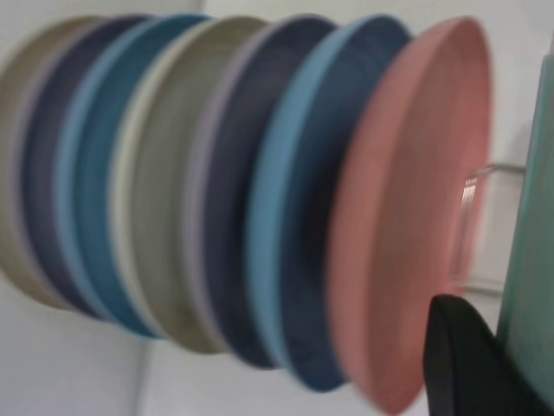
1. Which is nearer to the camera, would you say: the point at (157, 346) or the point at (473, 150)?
The point at (473, 150).
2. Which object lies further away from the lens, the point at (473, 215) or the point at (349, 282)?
The point at (473, 215).
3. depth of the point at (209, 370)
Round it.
46 centimetres.
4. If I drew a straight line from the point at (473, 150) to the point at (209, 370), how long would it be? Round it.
28 centimetres.
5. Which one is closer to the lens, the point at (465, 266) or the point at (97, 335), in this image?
The point at (465, 266).
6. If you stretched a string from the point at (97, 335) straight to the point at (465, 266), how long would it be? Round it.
34 centimetres.
